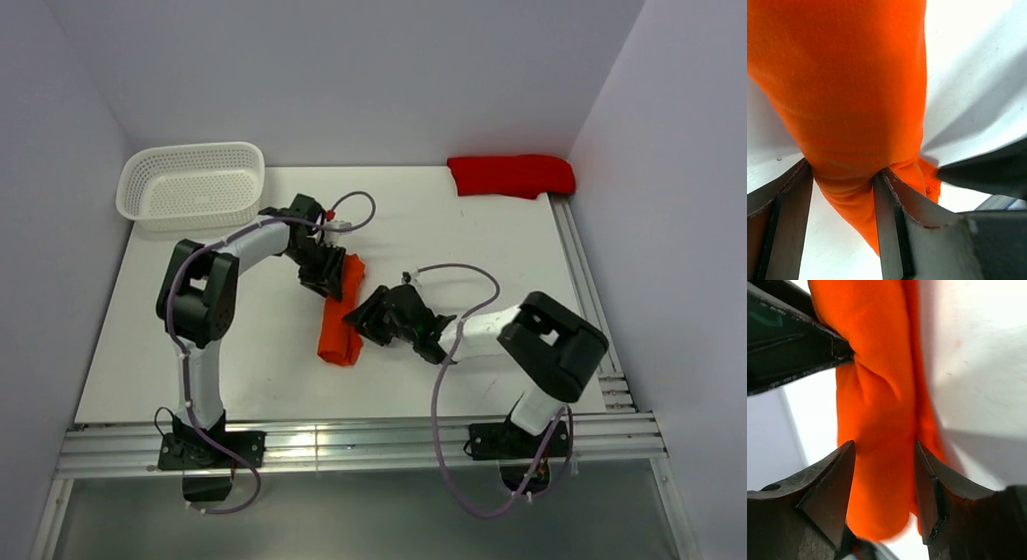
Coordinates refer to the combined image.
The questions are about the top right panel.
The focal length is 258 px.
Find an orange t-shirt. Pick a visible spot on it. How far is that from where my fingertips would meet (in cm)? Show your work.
Where the fingertips would meet: at (842, 163), depth ≈ 14.9 cm
Orange t-shirt: at (841, 73), depth ≈ 9.4 cm
Forward = object depth − fingertip depth = 9.4 − 14.9 = -5.5 cm
Right of the fingertips ≈ 0.2 cm
Down from the fingertips ≈ -4.0 cm
Straight-line distance = √(forward² + right² + down²) = √((-5.5)² + 0.2² + (-4.0)²) = 6.8 cm
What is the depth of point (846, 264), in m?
0.267
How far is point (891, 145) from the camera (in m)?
0.121
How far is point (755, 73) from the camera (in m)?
0.093
